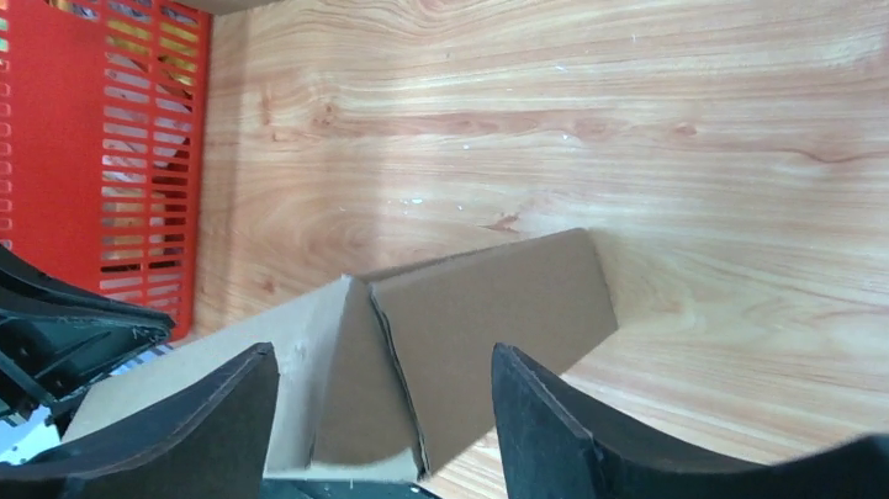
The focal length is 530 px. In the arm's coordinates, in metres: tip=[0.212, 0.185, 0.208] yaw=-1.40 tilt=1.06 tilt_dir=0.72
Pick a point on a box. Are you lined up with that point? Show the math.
Box: at (382, 339)
Where the gripper would land if lowered vertically: (381, 353)
Error right in the image ≈ 0.000 m
Error up in the image ≈ 0.003 m
Image right, in the arm's axes = (cos(yaw), sin(yaw)) = (cos(-1.40), sin(-1.40)) = (0.170, -0.985)
Image up, in the arm's axes = (-sin(yaw), cos(yaw)) = (0.985, 0.170)
Move = error right · image right + error up · image up = 0.000 · (0.170, -0.985) + 0.003 · (0.985, 0.170) = (0.003, 0.001) m
Goal = tip + move = (0.212, 0.185) + (0.003, 0.001) = (0.215, 0.186) m
Distance to move = √(0.003² + 0.001²) = 0.003 m
Lined up (within 0.02 m)? 0.003 < 0.02, so yes
